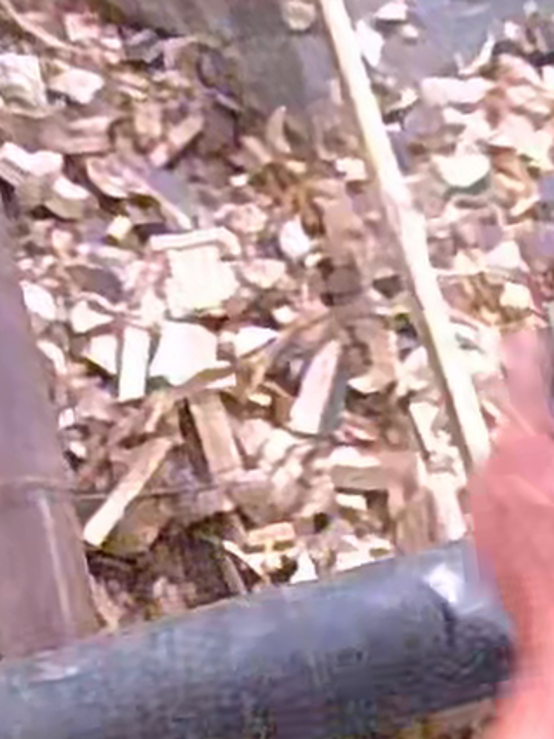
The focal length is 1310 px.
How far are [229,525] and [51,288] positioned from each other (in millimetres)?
149

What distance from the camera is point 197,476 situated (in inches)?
24.80

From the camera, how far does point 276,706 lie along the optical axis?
0.573 metres

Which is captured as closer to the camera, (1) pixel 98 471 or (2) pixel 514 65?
(1) pixel 98 471

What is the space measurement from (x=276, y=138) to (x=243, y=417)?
0.155 m

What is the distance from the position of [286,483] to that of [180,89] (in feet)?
0.732

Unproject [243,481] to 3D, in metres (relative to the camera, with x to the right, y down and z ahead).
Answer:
(-0.016, 0.054, 0.625)

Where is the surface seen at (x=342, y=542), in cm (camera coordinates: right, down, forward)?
(3.1, 8.3, 62.1)

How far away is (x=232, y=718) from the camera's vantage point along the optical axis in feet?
1.862

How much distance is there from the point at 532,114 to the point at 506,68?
1.13 inches

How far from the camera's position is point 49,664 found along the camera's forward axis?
0.539 m

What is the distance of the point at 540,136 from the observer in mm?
686

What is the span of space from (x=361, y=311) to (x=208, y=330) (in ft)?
0.251

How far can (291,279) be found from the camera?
2.184 ft

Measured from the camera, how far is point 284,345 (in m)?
0.651

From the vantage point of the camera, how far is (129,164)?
700 millimetres

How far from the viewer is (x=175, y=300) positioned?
2.186ft

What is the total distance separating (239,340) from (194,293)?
36 millimetres

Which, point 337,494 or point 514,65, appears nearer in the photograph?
point 337,494

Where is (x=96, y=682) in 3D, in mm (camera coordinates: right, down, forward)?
(-75, 130, 540)
